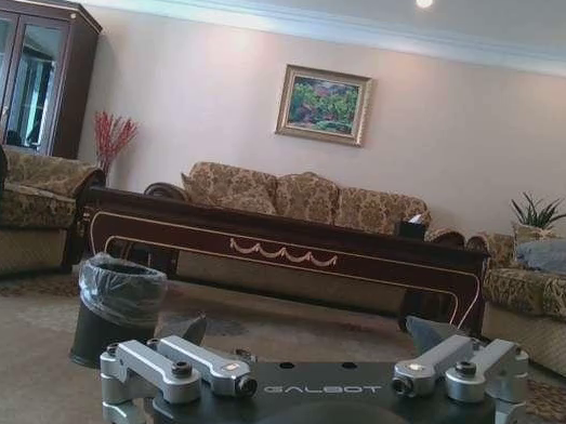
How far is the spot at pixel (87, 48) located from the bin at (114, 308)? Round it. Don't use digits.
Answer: three hundred fifty centimetres
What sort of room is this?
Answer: A living room.
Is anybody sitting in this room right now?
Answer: No, nobody.
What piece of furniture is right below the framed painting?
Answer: A patterned sofa.
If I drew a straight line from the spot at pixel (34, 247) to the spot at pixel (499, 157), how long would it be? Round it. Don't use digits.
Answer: three hundred seventy-two centimetres
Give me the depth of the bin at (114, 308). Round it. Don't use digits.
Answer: one hundred twelve centimetres
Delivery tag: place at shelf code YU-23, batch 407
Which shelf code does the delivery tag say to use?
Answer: The tag says to use shelf code YU-23.
